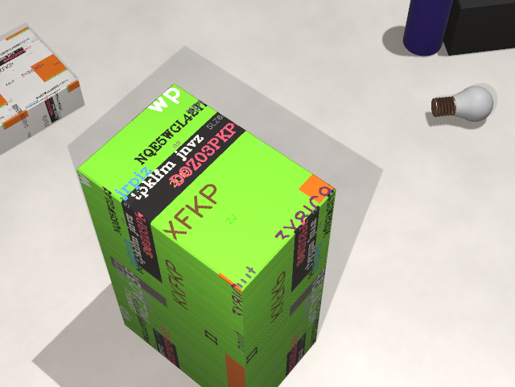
Of the two, the box seen at (211, 242) and the bulb seen at (465, 104), the farther is the bulb.
The spot at (335, 249) is at a depth of 0.552 meters.
The camera sees the spot at (136, 293) at a depth of 0.457 meters.
The distance from the bulb seen at (465, 104) to the box seen at (211, 242) is 0.295 meters.
Relative to the camera, the spot at (222, 351) sits at a depth of 0.424 meters.
The camera depth at the spot at (275, 237) is 0.363 meters.
